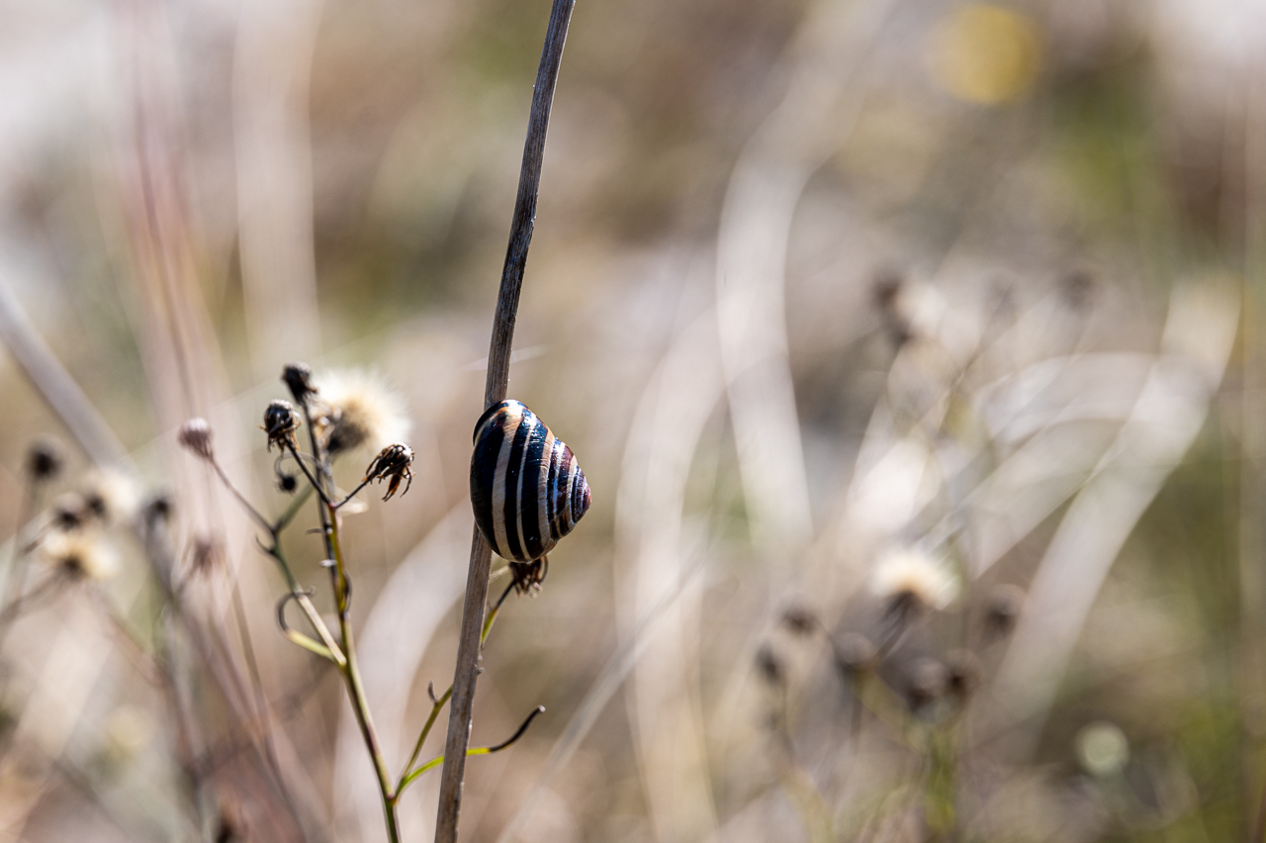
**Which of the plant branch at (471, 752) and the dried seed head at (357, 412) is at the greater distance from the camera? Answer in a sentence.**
Comparing the dried seed head at (357, 412) and the plant branch at (471, 752), the more distant object is the dried seed head.

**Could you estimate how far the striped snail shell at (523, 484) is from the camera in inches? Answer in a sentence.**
From the viewpoint of this photo, the striped snail shell at (523, 484) is 4.1 in away.

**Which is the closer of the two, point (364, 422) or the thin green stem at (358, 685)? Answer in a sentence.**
In the depth comparison of point (364, 422) and the thin green stem at (358, 685), the closer one is the thin green stem at (358, 685).

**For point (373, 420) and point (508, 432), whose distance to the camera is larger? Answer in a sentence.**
Of point (373, 420) and point (508, 432), the one sitting further away is point (373, 420).

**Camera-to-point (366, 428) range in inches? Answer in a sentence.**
The camera sees point (366, 428) at a depth of 5.5 in.

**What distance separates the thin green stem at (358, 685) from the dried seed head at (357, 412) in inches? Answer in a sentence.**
Taking depth into account, the thin green stem at (358, 685) and the dried seed head at (357, 412) are 1.7 in apart.

